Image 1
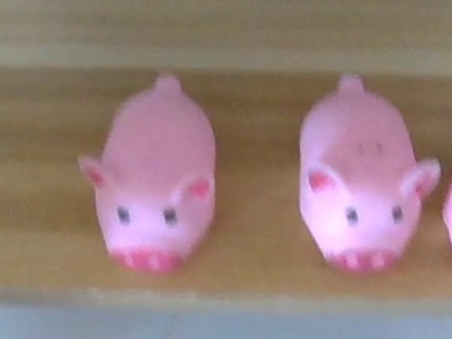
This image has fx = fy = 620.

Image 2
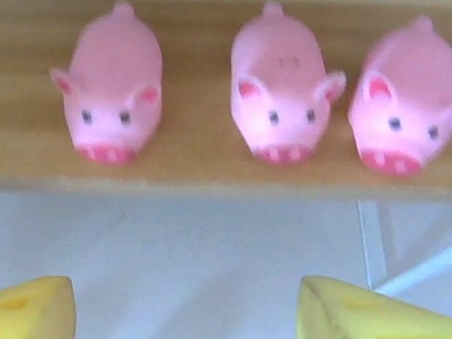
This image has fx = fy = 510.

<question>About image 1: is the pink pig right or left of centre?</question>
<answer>left</answer>
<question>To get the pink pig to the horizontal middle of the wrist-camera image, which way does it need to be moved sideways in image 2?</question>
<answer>right</answer>
